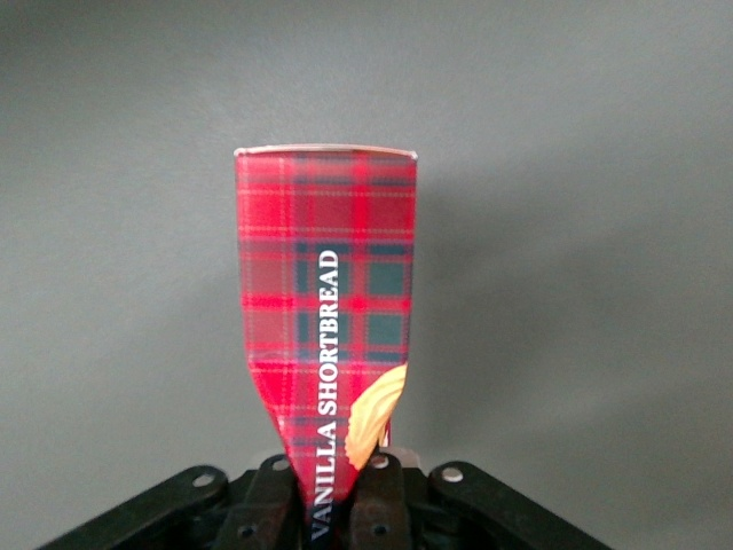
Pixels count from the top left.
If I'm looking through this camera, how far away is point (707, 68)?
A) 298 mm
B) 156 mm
A) 298 mm
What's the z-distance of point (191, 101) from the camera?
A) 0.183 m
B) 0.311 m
B) 0.311 m
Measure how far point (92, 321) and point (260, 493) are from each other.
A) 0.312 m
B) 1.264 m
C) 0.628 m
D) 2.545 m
A) 0.312 m
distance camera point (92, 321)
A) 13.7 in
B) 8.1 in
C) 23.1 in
A) 13.7 in
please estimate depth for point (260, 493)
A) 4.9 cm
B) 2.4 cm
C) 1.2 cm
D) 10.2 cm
D) 10.2 cm
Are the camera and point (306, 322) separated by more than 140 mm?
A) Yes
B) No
B) No
